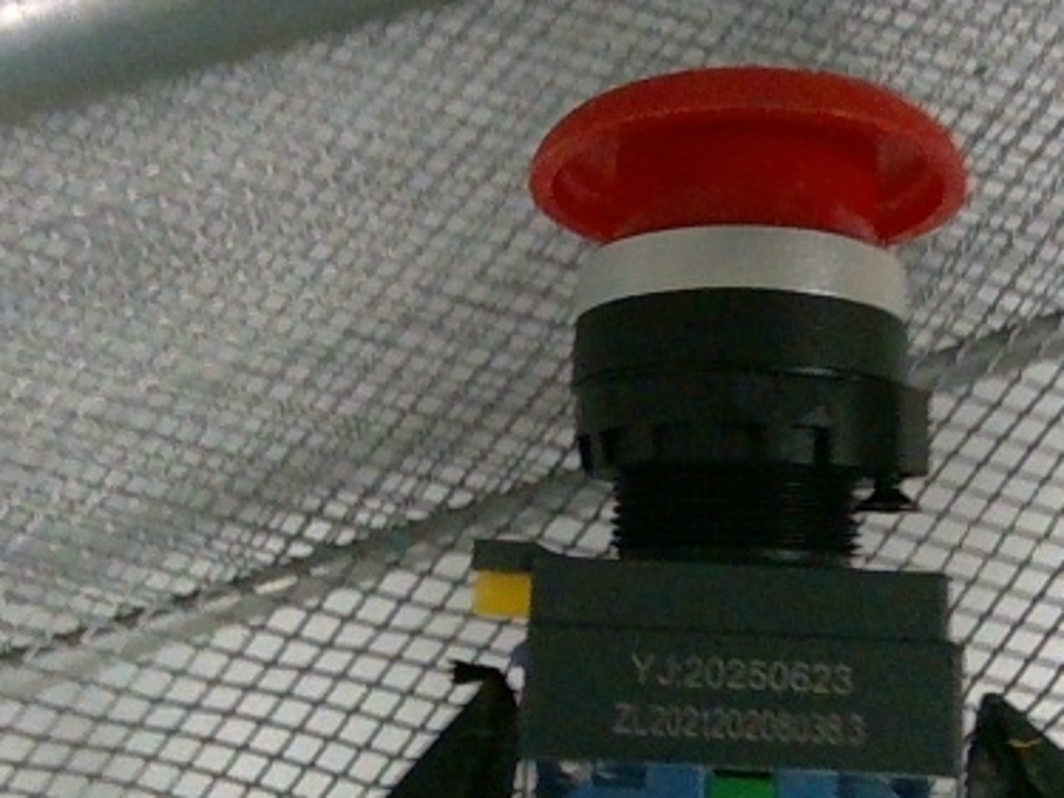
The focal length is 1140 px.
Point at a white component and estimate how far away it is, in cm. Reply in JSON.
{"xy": [685, 259], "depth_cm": 8.6}
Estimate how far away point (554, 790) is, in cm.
8.6
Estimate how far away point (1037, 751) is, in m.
0.090
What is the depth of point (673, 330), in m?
0.086
